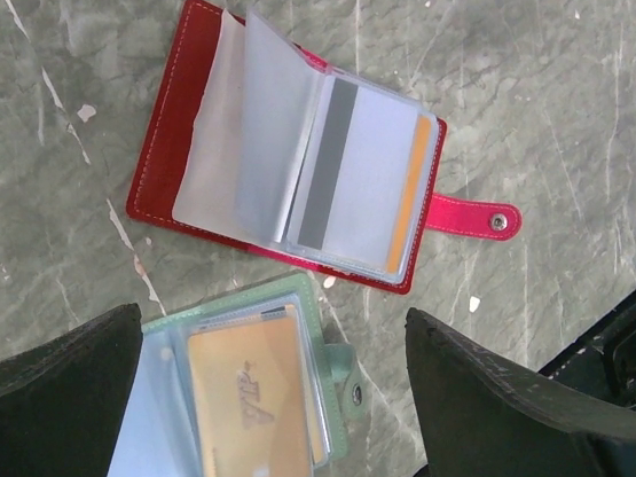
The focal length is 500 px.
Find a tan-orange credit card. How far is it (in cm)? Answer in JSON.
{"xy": [244, 356], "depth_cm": 23.7}
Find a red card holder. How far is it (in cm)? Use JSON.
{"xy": [484, 220], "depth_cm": 28.3}
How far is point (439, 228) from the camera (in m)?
0.291
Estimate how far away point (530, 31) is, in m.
0.323
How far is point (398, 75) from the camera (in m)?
0.279
